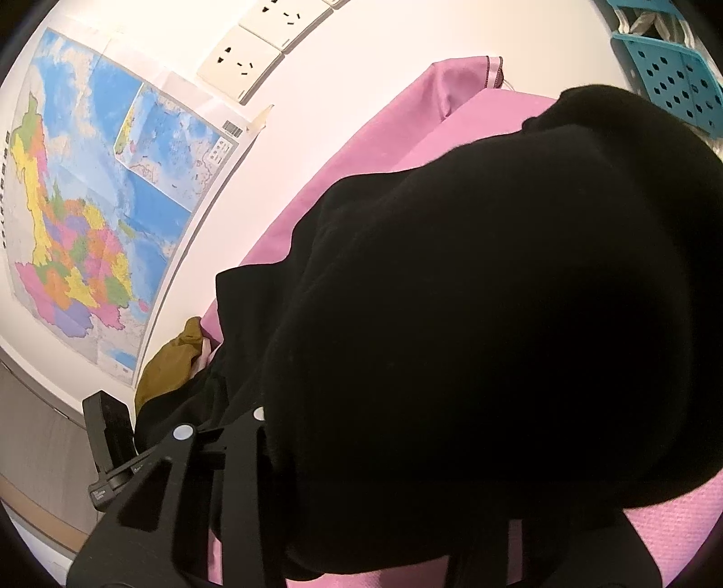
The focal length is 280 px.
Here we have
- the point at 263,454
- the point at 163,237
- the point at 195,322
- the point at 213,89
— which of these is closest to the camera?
the point at 263,454

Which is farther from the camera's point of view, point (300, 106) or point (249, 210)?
point (249, 210)

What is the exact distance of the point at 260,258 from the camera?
393mm

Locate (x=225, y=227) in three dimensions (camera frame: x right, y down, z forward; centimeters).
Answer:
(-20.0, -9.9, 36.5)

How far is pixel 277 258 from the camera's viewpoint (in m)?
0.388

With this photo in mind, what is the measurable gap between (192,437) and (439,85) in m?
0.358

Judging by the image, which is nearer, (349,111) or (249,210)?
(349,111)

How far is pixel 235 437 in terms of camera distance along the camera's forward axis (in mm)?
66

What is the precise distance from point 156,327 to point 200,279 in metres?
0.207

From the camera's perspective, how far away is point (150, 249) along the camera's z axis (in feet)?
1.178

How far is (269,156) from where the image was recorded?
30.4 centimetres

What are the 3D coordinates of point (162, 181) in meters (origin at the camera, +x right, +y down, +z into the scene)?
(-0.277, -0.157, 0.289)

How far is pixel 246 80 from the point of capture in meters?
0.226

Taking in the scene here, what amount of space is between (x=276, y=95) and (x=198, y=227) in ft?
0.720

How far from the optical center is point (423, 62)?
234mm

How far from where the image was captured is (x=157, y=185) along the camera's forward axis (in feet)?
0.952

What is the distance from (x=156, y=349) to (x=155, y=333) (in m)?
0.072

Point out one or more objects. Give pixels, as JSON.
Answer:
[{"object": "map", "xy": [100, 217]}]
